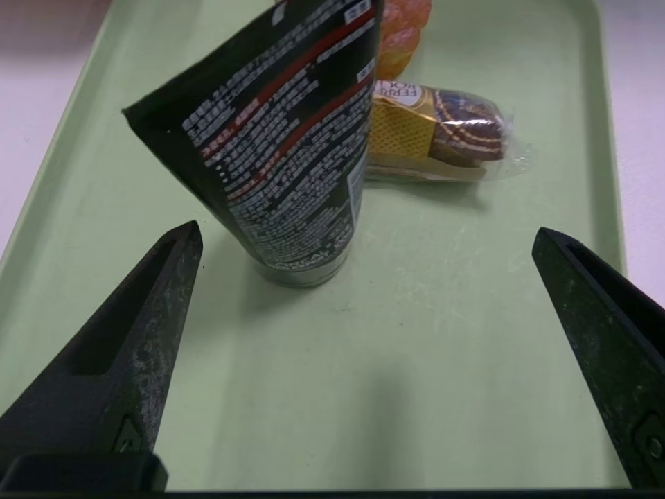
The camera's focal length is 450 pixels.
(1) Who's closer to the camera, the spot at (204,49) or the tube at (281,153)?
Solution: The tube at (281,153)
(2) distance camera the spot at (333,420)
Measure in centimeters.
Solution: 18.2 centimetres
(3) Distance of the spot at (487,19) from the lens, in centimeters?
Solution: 26.1 centimetres
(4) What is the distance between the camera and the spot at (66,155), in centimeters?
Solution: 21.6 centimetres
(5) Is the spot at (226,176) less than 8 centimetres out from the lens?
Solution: No
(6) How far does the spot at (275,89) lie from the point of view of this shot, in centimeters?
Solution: 9.6 centimetres
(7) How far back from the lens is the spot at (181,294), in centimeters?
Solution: 10.5 centimetres
